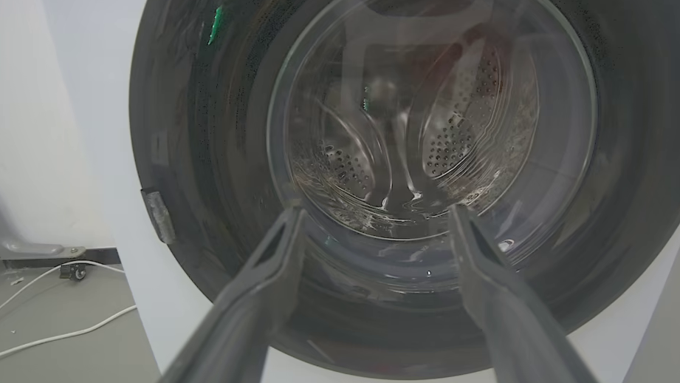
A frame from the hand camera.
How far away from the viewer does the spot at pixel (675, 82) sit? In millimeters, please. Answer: 271 millimeters
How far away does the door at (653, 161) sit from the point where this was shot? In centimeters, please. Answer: 30.3 centimeters
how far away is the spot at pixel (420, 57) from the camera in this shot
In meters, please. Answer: 0.339 meters
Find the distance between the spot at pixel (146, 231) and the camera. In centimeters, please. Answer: 36.9 centimeters
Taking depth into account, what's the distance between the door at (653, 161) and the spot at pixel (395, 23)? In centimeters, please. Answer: 27.1 centimeters
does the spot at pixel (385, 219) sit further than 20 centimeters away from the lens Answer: yep
